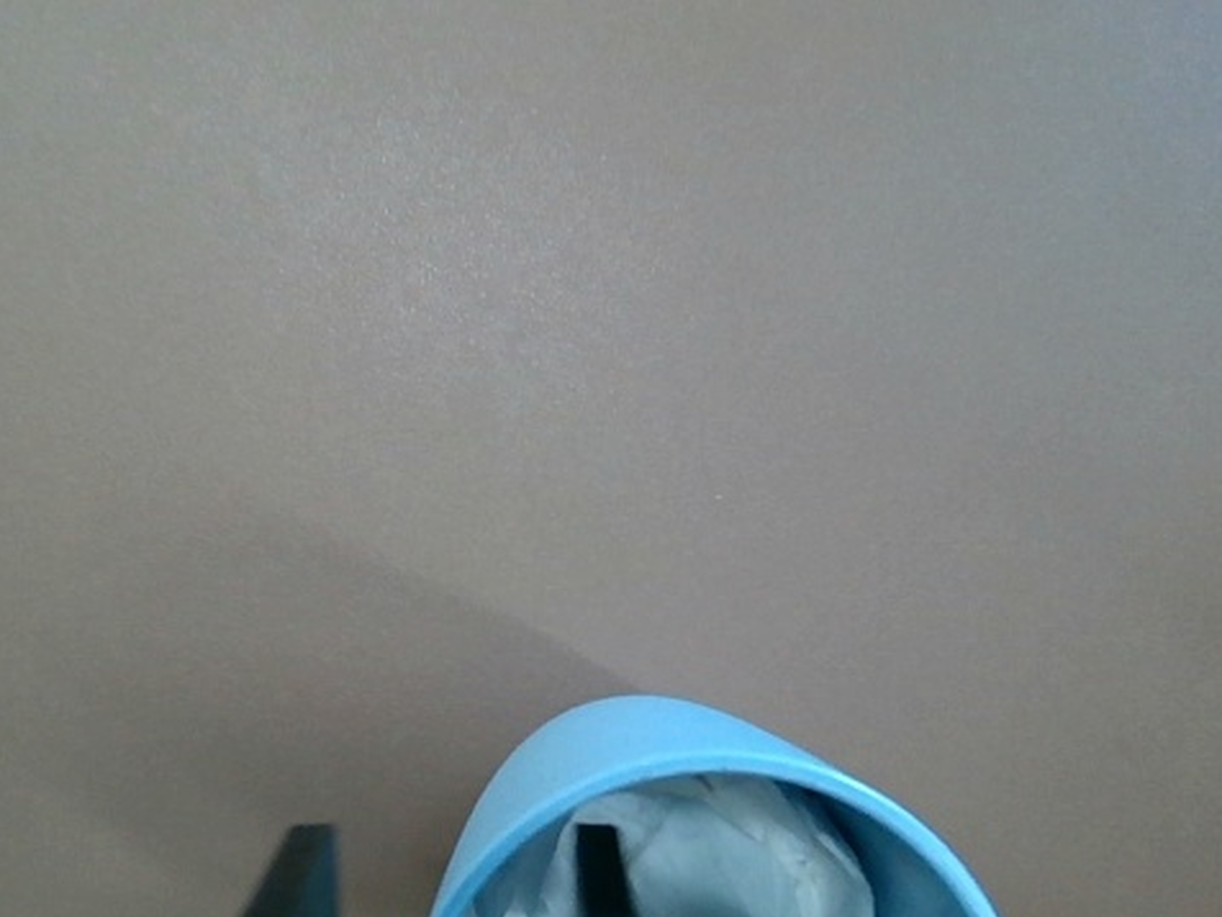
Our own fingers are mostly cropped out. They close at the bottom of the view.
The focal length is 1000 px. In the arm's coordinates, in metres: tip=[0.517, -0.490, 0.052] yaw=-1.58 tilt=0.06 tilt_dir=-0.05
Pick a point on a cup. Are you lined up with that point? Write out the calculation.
Cup: pixel (712, 764)
Going straight down, the gripper lands at: (451, 880)
Offset right in the picture ≈ 0.041 m
Offset up in the picture ≈ 0.023 m
Picture right, in the arm's axes = (cos(yaw), sin(yaw)) = (cos(-1.58), sin(-1.58)) = (-0.009, -1.000)
Picture up, in the arm's axes = (-sin(yaw), cos(yaw)) = (1.000, -0.009)
Move = offset right * picture right + offset up * picture up = 0.041 * (-0.009, -1.000) + 0.023 * (1.000, -0.009) = (0.023, -0.041) m
Goal = tip + move = (0.517, -0.490) + (0.023, -0.041) = (0.540, -0.531) m
Distance to move = sqrt(0.023^2 + (-0.041)^2) = 0.047 m
Lined up (within 0.02 m)? 0.047 >= 0.02, so no
